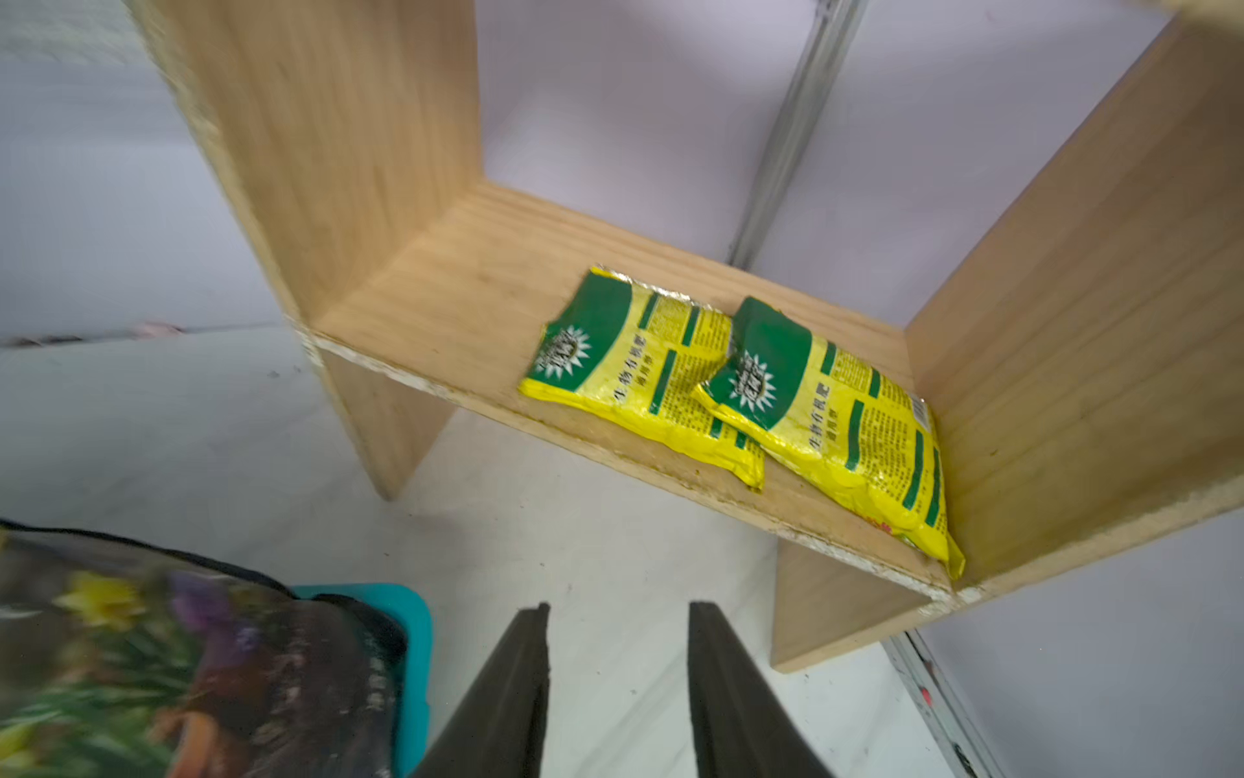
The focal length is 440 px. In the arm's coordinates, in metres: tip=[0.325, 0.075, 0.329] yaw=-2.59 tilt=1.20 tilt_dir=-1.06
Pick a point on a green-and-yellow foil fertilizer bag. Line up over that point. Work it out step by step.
Green-and-yellow foil fertilizer bag: at (632, 344)
Going straight down, the gripper lands at: (571, 755)
Error right in the image ≈ 0.016 m
Error up in the image ≈ 0.157 m
Image right, in the arm's axes = (cos(yaw), sin(yaw)) = (cos(-2.59), sin(-2.59)) = (-0.852, -0.524)
Image up, in the arm's axes = (-sin(yaw), cos(yaw)) = (0.524, -0.852)
Move = error right * image right + error up * image up = 0.016 * (-0.852, -0.524) + 0.157 * (0.524, -0.852) = (0.069, -0.142) m
New position = tip + move = (0.325, 0.075) + (0.069, -0.142) = (0.394, -0.067) m
Distance to move = sqrt(0.069^2 + (-0.142)^2) = 0.158 m
Lined up before the move (within 0.02 m)? 0.158 >= 0.02, so no
